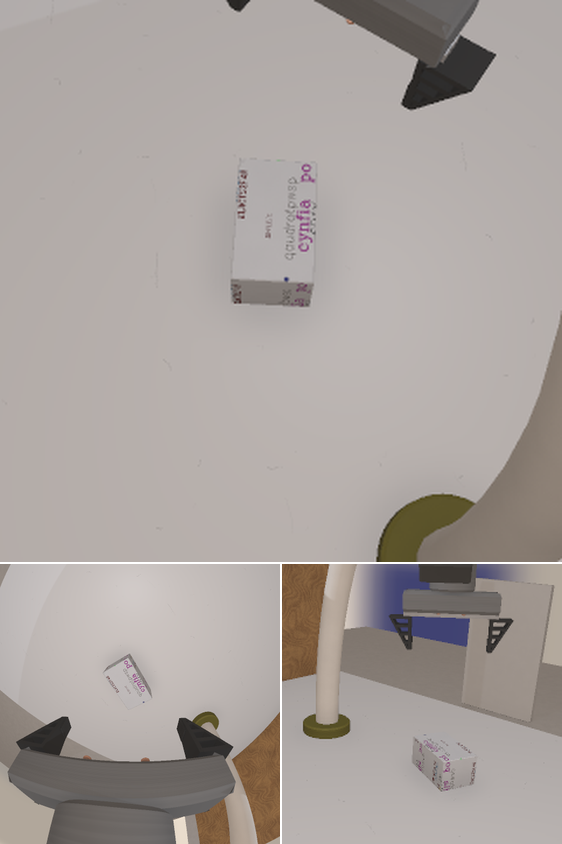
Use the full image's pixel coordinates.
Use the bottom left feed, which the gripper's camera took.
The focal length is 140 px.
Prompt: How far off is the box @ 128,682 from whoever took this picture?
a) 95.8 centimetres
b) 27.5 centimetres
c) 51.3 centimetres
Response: b

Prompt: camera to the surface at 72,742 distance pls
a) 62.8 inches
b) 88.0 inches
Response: a

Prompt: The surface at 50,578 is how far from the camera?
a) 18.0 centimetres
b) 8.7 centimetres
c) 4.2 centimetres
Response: a

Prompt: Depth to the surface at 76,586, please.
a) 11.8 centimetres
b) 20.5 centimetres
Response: b

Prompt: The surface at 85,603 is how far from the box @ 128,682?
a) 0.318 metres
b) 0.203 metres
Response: b

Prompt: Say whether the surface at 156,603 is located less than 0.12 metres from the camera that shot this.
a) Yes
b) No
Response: b

